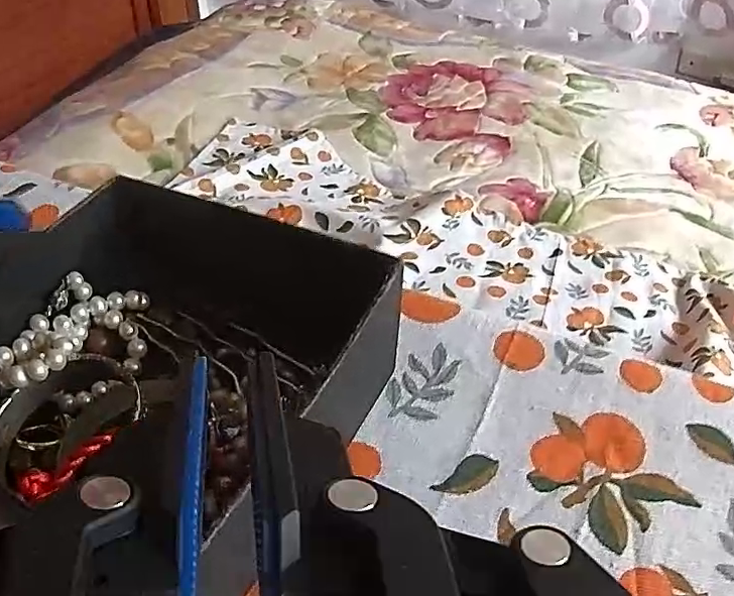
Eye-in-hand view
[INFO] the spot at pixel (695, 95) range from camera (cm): 103.5
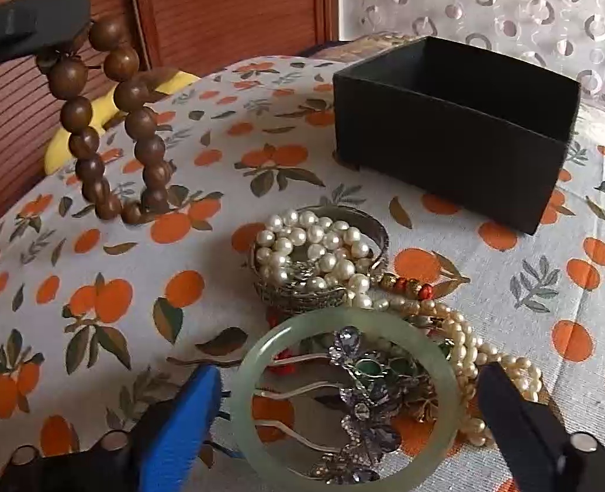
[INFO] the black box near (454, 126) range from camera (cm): 15.2
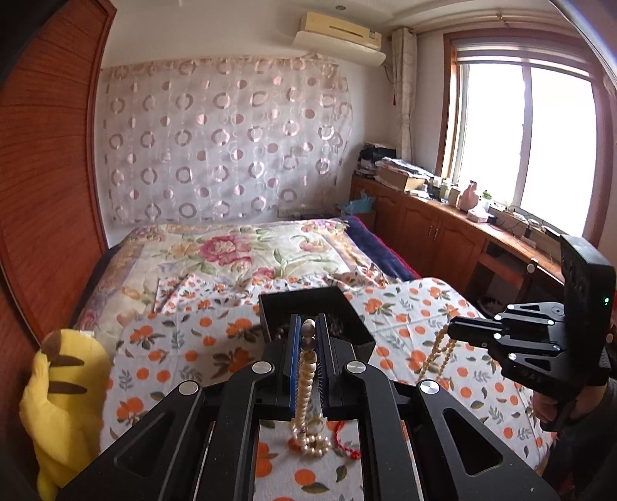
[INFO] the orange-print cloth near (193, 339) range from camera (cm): 31.6
